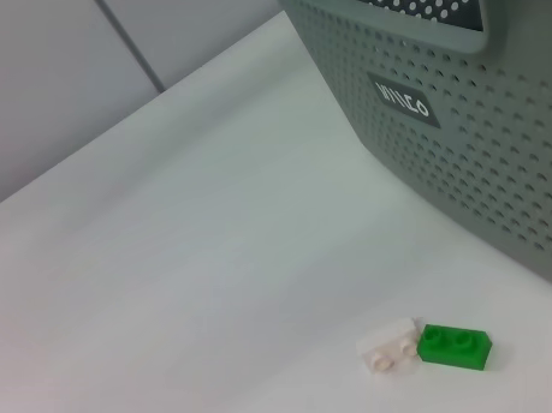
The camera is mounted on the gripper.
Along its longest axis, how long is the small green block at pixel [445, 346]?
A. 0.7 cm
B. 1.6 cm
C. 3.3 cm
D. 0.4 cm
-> C
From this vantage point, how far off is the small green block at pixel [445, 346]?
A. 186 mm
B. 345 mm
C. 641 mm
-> B
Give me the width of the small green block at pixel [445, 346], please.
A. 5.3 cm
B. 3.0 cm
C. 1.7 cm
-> C
